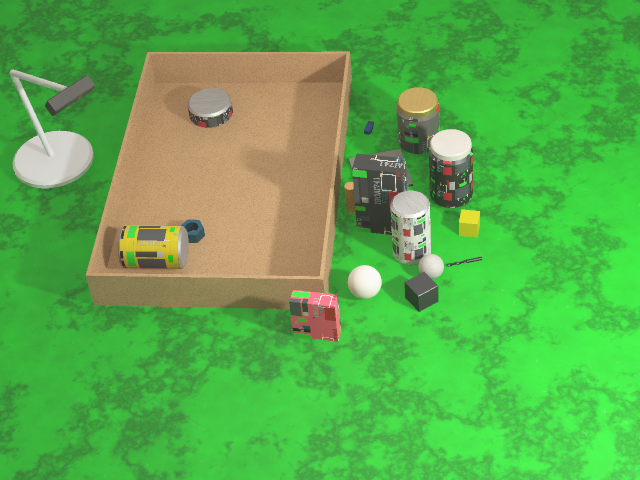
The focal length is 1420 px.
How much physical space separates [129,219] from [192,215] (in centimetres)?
11.5

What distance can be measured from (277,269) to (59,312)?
1.245 ft

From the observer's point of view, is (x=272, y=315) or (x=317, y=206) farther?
(x=317, y=206)

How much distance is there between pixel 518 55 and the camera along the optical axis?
2823 millimetres

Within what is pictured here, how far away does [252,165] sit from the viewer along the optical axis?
8.688 feet

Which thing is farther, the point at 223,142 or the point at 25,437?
the point at 223,142

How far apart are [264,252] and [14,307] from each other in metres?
0.440

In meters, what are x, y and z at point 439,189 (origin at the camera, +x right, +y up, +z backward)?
(0.211, 0.089, -2.505)

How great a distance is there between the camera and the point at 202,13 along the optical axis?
9.837ft

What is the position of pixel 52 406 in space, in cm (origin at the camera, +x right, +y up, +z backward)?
(-43.0, -26.8, -228.4)

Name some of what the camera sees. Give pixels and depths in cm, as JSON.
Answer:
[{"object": "jar", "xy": [451, 168], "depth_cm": 245.9}, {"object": "can", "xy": [210, 108], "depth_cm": 271.8}]

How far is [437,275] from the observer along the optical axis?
2.397 meters

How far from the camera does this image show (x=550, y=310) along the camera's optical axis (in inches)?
92.50

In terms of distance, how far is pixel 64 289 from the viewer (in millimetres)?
2464

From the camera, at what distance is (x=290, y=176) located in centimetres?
262.0

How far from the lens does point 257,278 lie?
2346mm

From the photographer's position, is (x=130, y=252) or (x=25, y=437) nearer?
(x=25, y=437)

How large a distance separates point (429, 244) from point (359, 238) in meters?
0.137
